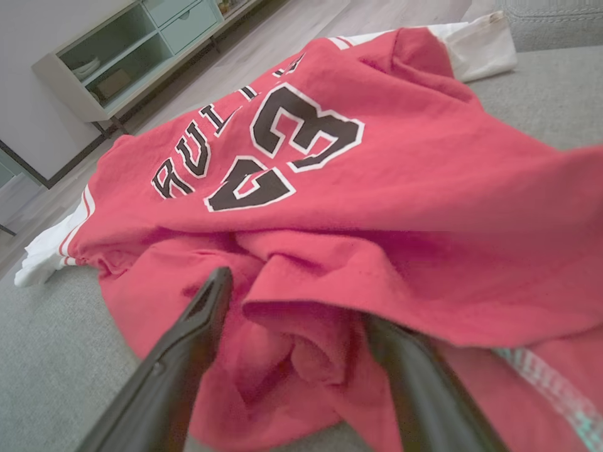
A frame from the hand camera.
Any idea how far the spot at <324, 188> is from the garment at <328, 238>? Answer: 4.5cm.
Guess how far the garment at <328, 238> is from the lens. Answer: 10.3cm.
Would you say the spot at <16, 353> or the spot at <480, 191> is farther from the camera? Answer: The spot at <16, 353>.
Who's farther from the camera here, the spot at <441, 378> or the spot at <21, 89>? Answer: The spot at <21, 89>.
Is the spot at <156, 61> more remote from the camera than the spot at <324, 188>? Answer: Yes.
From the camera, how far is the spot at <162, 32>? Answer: 175.6cm.
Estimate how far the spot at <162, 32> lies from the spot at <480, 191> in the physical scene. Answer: 214.3cm.
